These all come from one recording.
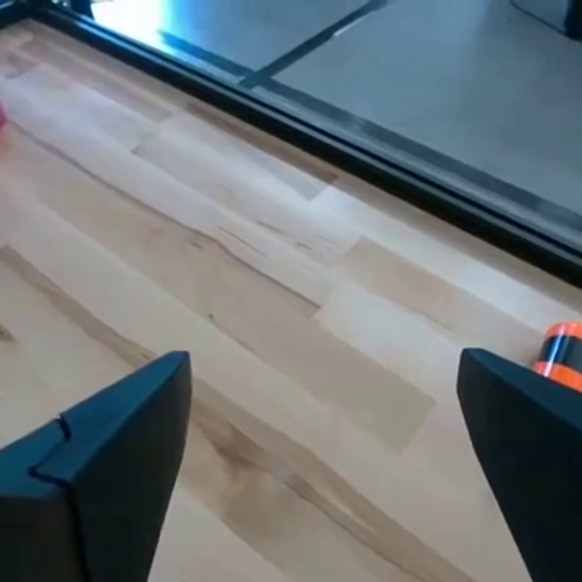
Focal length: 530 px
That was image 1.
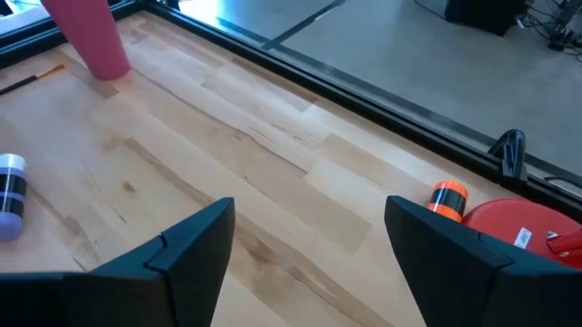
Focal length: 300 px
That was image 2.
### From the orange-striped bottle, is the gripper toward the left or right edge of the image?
left

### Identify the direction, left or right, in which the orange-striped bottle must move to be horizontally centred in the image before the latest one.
left

